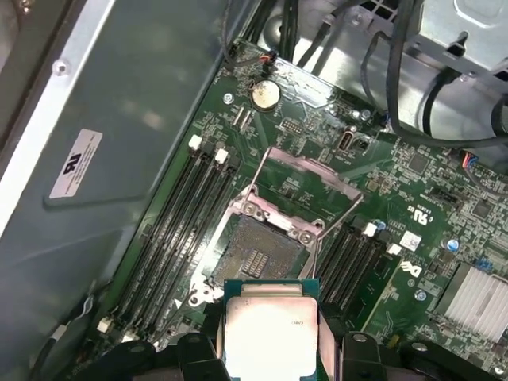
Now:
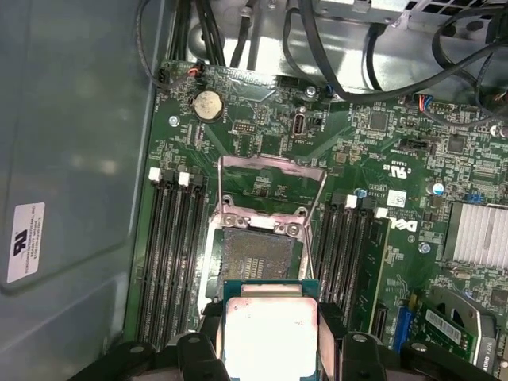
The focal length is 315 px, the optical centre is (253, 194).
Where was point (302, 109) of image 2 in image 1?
[352, 128]
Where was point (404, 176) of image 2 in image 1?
[424, 223]
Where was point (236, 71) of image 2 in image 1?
[302, 71]
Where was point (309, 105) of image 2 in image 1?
[359, 126]
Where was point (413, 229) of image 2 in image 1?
[416, 275]
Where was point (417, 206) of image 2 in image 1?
[426, 255]
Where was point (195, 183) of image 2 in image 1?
[230, 164]
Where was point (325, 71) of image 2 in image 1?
[389, 101]
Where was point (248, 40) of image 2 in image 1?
[321, 47]
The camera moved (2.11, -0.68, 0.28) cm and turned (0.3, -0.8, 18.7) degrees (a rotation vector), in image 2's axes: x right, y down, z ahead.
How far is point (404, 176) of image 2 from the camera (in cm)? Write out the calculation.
In image 1: (424, 223)
Lens distortion: small
Without the rotation = (424, 223) rotated by (-0.3, 0.8, -18.7) degrees = (430, 167)
Shift in x = 430 - 404 = 26 px
Pixels from centre = 430 - 253 = 177 px
Depth = (focal length · move right - pixels from centre · move ahead) / shift = (315 · 2.11 - 177 · 0.28) / 26 = (664.65 - 49.56) / 26 = 615.09 / 26 = 23.7 cm
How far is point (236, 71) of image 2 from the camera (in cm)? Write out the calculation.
In image 1: (302, 71)
Lens distortion: small
Without the rotation = (302, 71) rotated by (-0.3, 0.8, -18.7) degrees = (265, 63)
Shift in x = 265 - 236 = 29 px
Pixels from centre = 265 - 253 = 12 px
Depth = (focal length · move right - pixels from centre · move ahead) / shift = (315 · 2.11 - 12 · 0.28) / 29 = (664.65 - 3.36) / 29 = 661.29 / 29 = 22.8 cm
